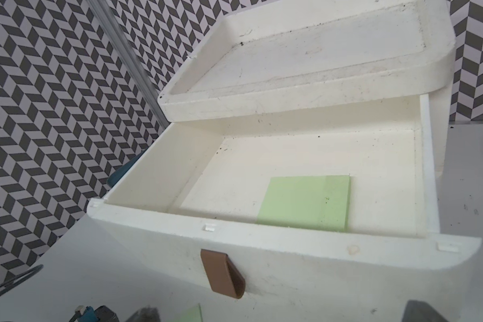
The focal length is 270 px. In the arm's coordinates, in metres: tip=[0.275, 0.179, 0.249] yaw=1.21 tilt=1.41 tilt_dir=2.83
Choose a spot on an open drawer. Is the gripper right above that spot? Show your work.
Open drawer: pixel (318, 255)
Going straight down, the gripper lands: below the picture
Gap right in the picture ≈ 0.018 m
Gap up in the picture ≈ 0.034 m
Picture right, in the arm's axes = (cos(yaw), sin(yaw)) = (cos(1.21), sin(1.21)) = (0.353, 0.936)
Picture up, in the arm's axes = (-sin(yaw), cos(yaw)) = (-0.936, 0.353)
Move = gap right * picture right + gap up * picture up = 0.018 * (0.353, 0.936) + 0.034 * (-0.936, 0.353) = (-0.025, 0.029) m
Target = tip + move = (0.275, 0.179) + (-0.025, 0.029) = (0.250, 0.208) m
Distance to move = sqrt((-0.025)^2 + 0.029^2) = 0.038 m
Lined up (within 0.02 m)? 0.038 >= 0.02, so no
